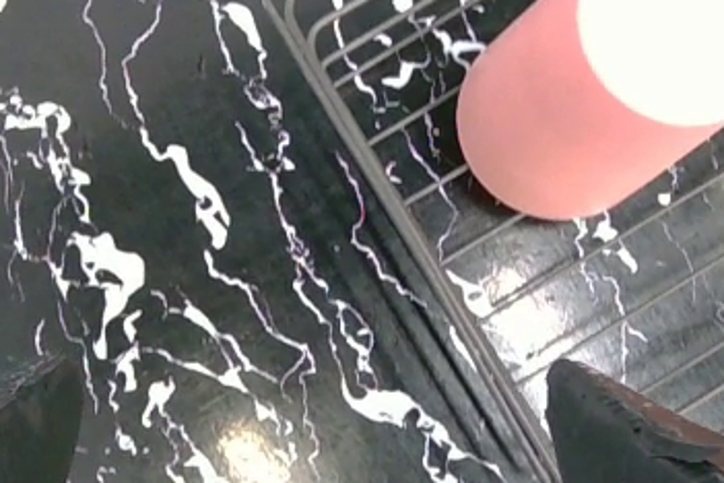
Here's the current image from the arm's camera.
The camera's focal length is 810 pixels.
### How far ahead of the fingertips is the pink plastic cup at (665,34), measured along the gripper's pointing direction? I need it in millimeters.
107 mm.

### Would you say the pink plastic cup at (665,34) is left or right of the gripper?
Right.

